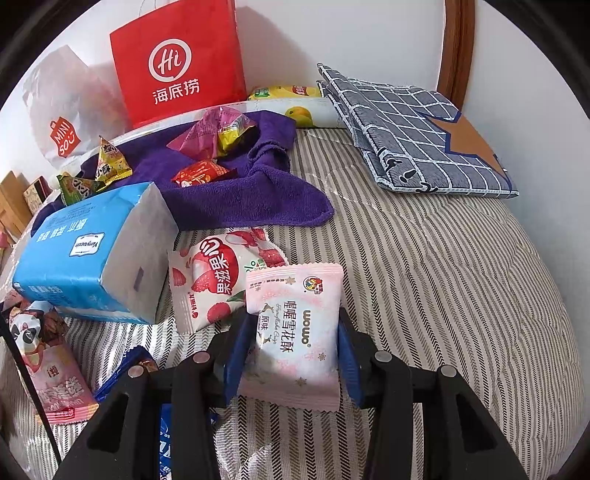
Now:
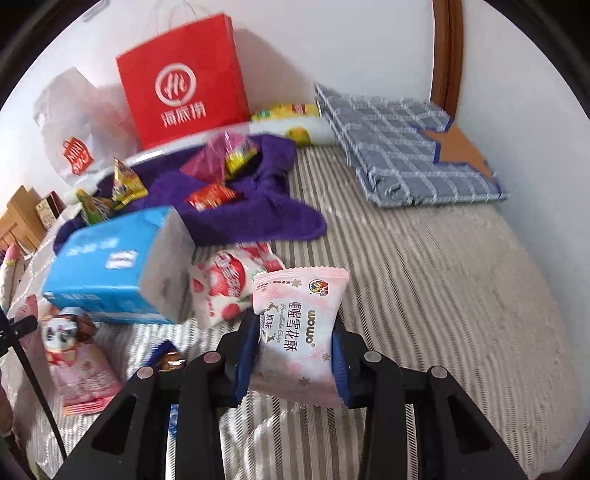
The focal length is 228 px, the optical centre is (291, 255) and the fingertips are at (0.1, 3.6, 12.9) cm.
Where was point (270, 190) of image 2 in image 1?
[268, 165]
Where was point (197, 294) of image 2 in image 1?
[177, 288]
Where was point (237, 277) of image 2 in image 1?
[227, 269]
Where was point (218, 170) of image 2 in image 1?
[210, 146]
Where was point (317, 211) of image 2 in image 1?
[321, 192]
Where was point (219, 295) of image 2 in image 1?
[204, 291]
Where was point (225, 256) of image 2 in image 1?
[213, 242]
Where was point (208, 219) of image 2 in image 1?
[194, 198]
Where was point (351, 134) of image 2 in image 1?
[359, 115]
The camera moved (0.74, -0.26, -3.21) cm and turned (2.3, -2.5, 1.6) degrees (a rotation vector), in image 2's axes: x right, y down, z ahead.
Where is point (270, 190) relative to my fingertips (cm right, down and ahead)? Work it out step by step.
Same point in image 1: (268, 165)
Lens distortion: too large to triangulate
Depth ≈ 20.3 cm
Right of the camera ≈ -1.9 cm
Down from the camera ≈ -6.0 cm
From the fingertips = (right, down, depth) − fingertips = (-1.9, -6.0, 20.3) − (0.1, 3.6, 12.9) = (-2.0, -9.6, 7.4) cm
Between the fingers? no
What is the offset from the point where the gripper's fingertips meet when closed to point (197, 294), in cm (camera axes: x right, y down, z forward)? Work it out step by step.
Same point in image 1: (177, 288)
Lens distortion: too large to triangulate
Depth ≈ 16.4 cm
Right of the camera ≈ -7.3 cm
Down from the camera ≈ 3.0 cm
From the fingertips = (right, down, depth) − fingertips = (-7.3, 3.0, 16.4) − (0.1, 3.6, 12.9) = (-7.4, -0.6, 3.5) cm
Between the fingers? no
